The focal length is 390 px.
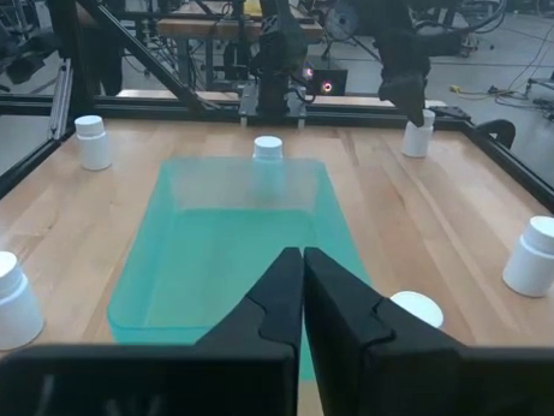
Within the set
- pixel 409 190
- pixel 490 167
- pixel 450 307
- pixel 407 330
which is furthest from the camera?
pixel 490 167

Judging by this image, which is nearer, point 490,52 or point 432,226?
point 432,226

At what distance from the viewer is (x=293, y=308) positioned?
7.1cm

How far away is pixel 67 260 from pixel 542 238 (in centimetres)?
44.9

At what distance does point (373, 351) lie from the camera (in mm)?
58

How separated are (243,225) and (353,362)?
15.34 inches

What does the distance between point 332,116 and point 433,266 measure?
0.40 metres

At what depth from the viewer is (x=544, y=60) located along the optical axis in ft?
13.21

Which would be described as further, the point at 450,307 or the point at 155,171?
the point at 155,171

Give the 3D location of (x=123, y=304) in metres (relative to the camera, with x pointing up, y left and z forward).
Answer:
(-0.067, 0.107, 0.265)

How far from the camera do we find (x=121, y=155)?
0.59 metres

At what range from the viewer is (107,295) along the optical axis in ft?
1.14

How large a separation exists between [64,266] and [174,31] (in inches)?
63.99

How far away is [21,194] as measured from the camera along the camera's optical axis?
1.577ft

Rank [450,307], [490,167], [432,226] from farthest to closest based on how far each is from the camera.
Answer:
[490,167]
[432,226]
[450,307]

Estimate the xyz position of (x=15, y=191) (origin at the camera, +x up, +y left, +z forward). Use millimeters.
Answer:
(21, 339, 486)

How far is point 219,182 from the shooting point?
466mm

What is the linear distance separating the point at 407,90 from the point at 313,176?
19.1cm

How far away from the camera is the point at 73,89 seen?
667 mm

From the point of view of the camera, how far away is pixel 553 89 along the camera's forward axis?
3513mm

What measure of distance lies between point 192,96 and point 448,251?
1.672ft

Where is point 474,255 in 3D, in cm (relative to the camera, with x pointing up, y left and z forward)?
(-5.1, -21.4, 43.0)

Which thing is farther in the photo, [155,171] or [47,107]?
[47,107]
